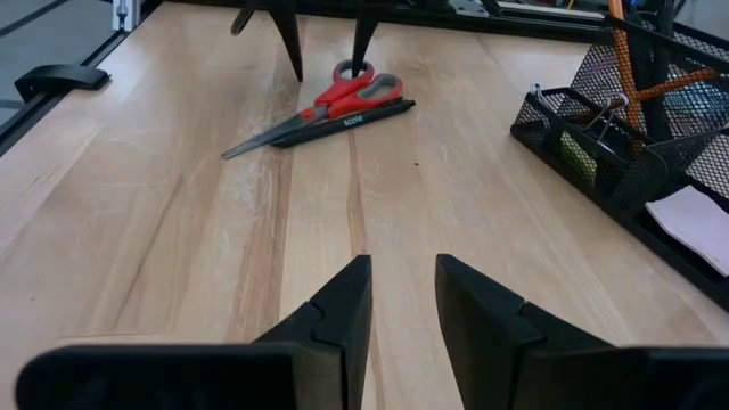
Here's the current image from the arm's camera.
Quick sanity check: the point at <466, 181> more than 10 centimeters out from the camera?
Yes.
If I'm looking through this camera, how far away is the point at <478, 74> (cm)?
41.9
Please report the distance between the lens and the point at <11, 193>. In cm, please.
21.3
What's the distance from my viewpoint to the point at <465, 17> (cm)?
51.3
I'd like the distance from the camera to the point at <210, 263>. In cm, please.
19.5
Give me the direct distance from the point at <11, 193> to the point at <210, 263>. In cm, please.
13.1
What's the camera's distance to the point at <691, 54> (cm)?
24.0
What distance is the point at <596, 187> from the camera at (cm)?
27.0
